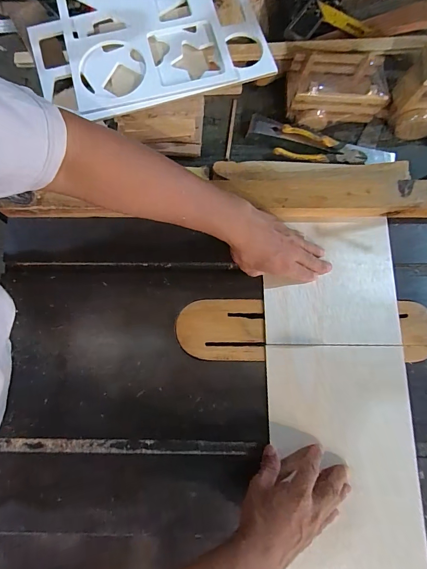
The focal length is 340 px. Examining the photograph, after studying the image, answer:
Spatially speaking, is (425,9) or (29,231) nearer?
(29,231)

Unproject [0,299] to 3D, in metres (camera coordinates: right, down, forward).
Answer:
(-0.232, 0.015, 0.341)

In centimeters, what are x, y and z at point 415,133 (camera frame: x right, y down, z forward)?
(32.8, -25.4, 59.5)

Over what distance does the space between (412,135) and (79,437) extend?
2.351ft

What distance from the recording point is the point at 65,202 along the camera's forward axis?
49.7 cm

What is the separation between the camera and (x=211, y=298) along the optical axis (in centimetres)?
53.6

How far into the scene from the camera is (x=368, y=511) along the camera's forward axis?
0.515m

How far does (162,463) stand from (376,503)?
304 mm

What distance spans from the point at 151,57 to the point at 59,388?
1.584 feet

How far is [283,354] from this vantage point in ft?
1.744

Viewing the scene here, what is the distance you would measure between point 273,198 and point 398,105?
0.261 meters

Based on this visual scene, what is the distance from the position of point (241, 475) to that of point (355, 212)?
1.408 feet

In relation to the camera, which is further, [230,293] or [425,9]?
[425,9]

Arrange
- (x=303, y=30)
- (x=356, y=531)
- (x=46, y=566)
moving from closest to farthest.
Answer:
1. (x=46, y=566)
2. (x=356, y=531)
3. (x=303, y=30)

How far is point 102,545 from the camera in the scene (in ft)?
1.523

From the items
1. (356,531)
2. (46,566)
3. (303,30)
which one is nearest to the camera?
(46,566)

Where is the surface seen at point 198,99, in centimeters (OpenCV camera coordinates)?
(-2.4, -25.4, 45.1)

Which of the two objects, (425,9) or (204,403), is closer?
(204,403)

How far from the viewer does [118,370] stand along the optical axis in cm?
50.8

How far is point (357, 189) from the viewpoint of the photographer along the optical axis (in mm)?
550

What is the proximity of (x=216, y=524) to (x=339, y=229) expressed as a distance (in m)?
0.468

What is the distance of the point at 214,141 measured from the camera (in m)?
0.583

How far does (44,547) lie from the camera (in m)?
0.455
